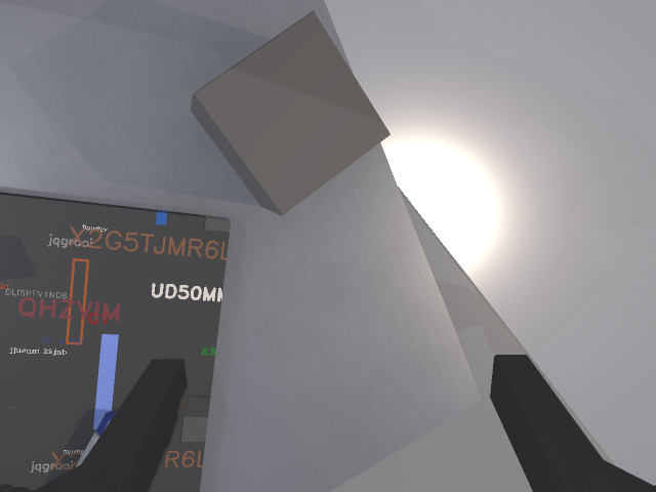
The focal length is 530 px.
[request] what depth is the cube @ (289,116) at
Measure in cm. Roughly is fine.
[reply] Approximately 19 centimeters.
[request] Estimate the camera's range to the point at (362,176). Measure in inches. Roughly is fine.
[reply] Around 10 inches.
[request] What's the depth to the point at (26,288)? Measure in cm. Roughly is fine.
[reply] 21 centimeters.
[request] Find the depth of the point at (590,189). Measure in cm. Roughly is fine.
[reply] About 110 centimeters from the camera.
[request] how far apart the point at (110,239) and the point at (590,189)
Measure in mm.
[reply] Around 1101 millimeters.
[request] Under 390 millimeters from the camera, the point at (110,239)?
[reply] Yes
